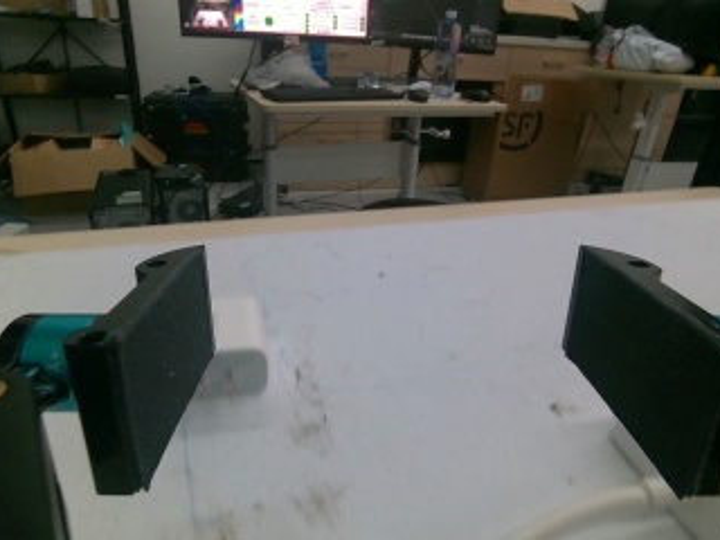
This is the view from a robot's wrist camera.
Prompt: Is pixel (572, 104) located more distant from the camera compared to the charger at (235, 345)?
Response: Yes

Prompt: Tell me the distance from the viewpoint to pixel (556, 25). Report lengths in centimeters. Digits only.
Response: 252.2

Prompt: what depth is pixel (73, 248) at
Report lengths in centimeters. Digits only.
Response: 36.6

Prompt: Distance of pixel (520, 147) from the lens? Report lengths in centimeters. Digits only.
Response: 265.0

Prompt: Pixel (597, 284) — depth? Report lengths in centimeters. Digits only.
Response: 9.9

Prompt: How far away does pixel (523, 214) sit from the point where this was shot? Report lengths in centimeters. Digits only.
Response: 50.2

